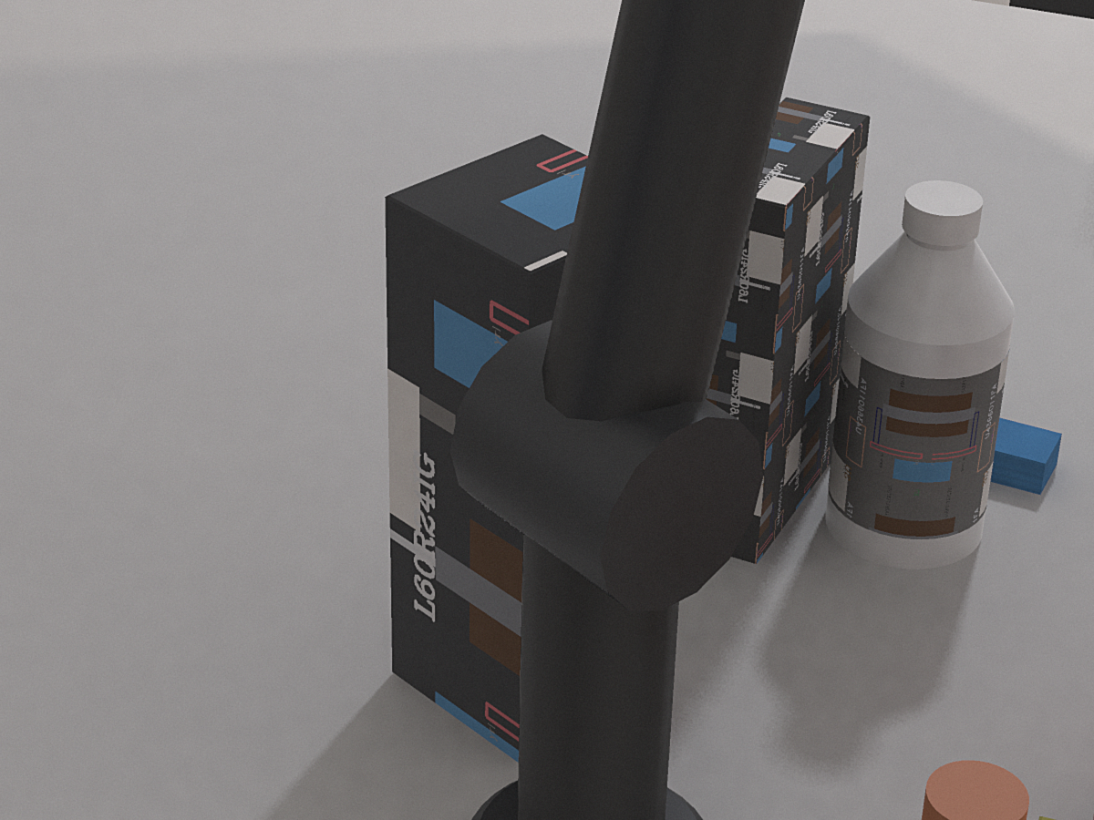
Input: Could you estimate how far the block at pixel (1025, 456) is from the camera?
Output: 103.5 cm
Input: How much distance separates the camera from the bottle at pixel (920, 389)?
Output: 94.5 cm
Input: The box at pixel (793, 307): less than 200 cm from camera?
Output: yes
Input: Please report the distance between the lens and the spot at (398, 604).
Output: 90.4 cm
Input: Find the distance between the box at pixel (793, 307) and the bottle at pixel (920, 389).
Output: 5.9 cm
Input: camera-to-spot at (286, 108) minus camera-to-spot at (954, 246)?
Output: 41.3 cm
Input: dist the block at pixel (1025, 456) to the spot at (780, 308)?
Output: 16.8 cm
